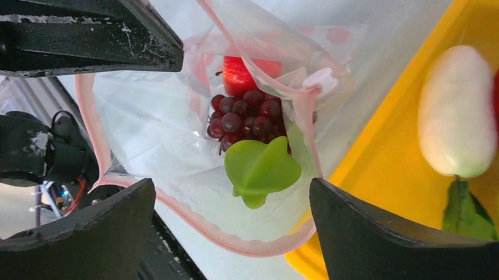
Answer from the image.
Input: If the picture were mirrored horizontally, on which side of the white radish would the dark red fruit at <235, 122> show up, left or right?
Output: right
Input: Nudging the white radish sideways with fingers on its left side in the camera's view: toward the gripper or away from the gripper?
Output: away from the gripper
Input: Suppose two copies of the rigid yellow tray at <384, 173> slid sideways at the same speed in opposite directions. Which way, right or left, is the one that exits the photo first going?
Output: right
